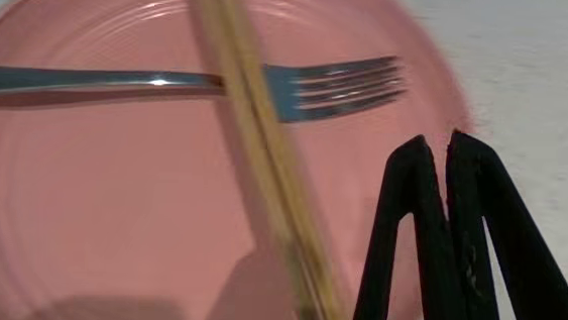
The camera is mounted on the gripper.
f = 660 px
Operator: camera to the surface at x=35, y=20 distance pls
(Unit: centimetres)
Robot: 29.1 centimetres
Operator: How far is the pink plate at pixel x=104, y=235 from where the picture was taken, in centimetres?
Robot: 26.6 centimetres
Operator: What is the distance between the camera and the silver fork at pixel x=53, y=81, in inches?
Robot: 10.8 inches
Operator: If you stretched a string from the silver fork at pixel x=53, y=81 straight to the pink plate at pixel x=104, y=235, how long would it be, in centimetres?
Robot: 6.4 centimetres
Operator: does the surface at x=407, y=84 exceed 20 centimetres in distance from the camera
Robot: Yes
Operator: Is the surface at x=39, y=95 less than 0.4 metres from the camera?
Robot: Yes
